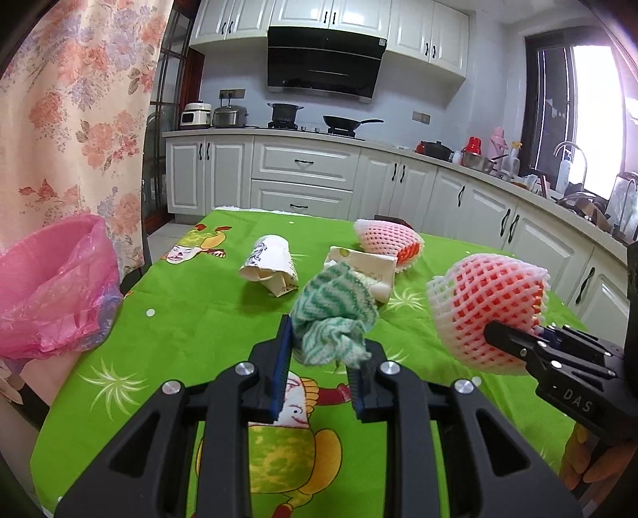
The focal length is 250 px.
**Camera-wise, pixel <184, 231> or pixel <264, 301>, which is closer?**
Pixel <264, 301>.

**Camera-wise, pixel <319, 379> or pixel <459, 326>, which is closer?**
Pixel <459, 326>.

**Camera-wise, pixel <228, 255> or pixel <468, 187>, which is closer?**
Pixel <228, 255>.

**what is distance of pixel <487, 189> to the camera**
About 98.0 cm.

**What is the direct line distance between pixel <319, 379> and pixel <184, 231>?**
About 193.2 cm.

